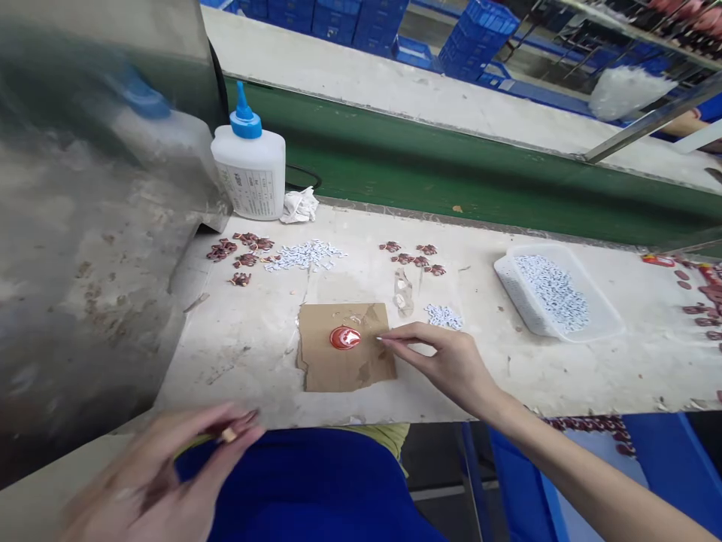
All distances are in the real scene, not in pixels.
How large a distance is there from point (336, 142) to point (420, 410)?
0.640 meters

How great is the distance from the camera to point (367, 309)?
0.346m

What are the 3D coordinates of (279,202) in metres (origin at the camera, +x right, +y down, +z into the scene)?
(-0.117, -0.129, 0.323)

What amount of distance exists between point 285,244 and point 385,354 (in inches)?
9.91

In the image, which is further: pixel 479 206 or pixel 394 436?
pixel 479 206

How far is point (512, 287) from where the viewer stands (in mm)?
438

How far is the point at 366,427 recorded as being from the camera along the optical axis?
41.9 cm

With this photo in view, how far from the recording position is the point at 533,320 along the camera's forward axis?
1.345 ft

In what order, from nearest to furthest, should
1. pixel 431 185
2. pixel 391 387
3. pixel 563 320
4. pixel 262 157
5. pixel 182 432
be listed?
pixel 182 432
pixel 262 157
pixel 391 387
pixel 563 320
pixel 431 185

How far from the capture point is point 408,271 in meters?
0.401

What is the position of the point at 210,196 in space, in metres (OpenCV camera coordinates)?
(-0.176, -0.114, 0.255)

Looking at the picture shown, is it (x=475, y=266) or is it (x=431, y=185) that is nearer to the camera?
(x=475, y=266)

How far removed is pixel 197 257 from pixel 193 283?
4.8cm

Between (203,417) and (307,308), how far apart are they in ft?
0.645

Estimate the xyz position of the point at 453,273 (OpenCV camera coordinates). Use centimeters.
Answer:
(15.9, 0.6, 42.9)

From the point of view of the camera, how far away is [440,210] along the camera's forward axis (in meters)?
0.501

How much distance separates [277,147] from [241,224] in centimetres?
16.0

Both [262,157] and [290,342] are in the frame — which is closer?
[262,157]

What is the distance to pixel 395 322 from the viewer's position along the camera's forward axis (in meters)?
0.350

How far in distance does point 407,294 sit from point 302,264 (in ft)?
0.579

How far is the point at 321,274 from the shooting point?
347 millimetres

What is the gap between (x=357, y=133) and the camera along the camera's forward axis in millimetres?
533

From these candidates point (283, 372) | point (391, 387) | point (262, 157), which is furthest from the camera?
point (391, 387)
